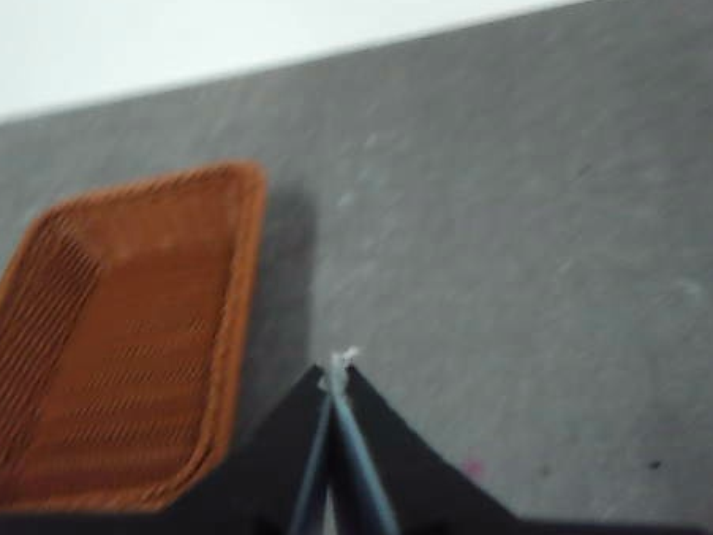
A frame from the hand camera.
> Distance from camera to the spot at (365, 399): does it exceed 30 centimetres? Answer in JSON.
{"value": false}
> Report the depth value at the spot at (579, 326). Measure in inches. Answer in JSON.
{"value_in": 17}
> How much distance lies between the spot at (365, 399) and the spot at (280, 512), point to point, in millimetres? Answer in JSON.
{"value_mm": 35}
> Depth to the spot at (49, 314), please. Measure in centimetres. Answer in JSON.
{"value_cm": 53}
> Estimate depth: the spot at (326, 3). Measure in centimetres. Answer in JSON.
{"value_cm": 73}
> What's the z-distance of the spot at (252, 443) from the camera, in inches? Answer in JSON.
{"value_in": 4}
